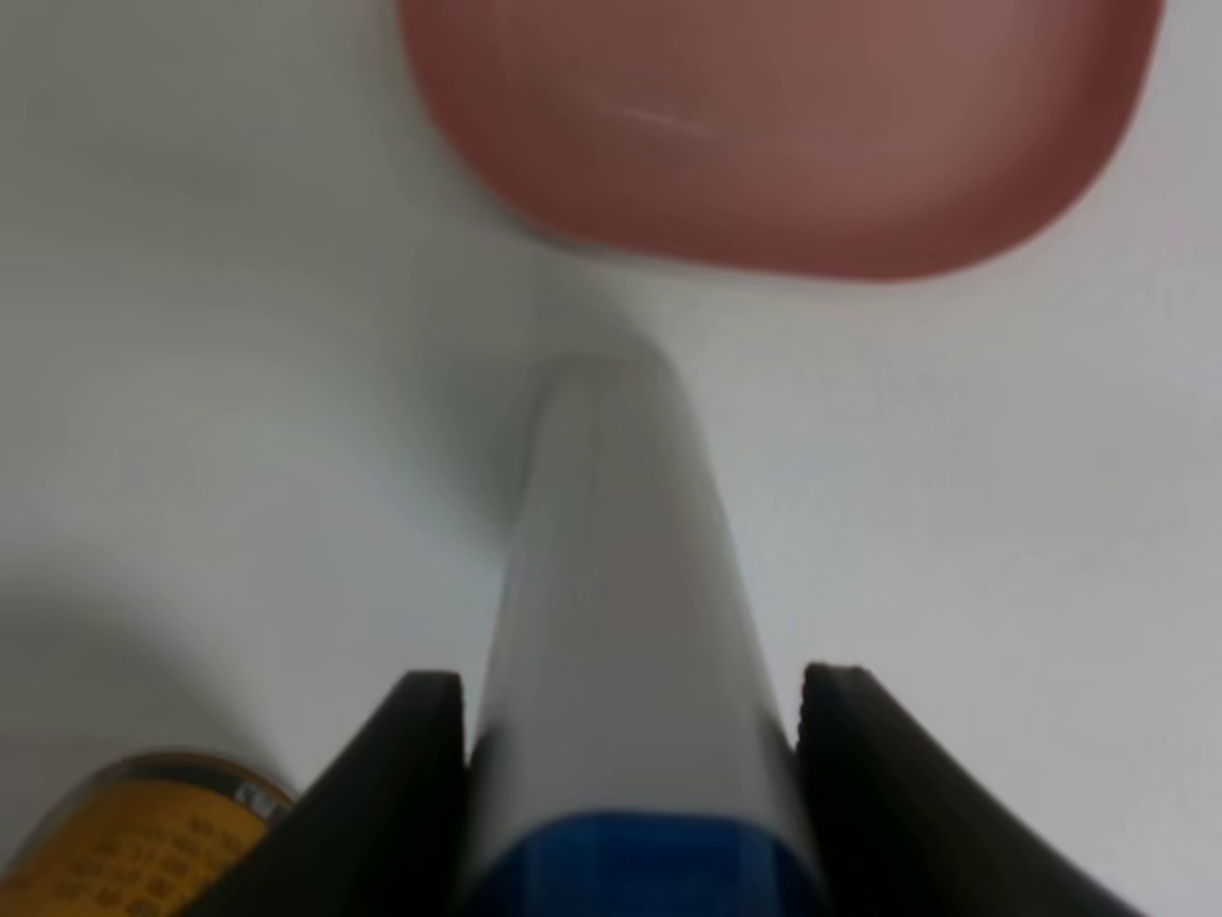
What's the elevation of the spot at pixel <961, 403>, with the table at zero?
Approx. 0.000 meters
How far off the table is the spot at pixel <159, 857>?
Approx. 0.042 meters
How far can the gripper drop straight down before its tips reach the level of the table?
Approx. 0.118 meters
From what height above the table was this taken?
Approx. 0.231 meters
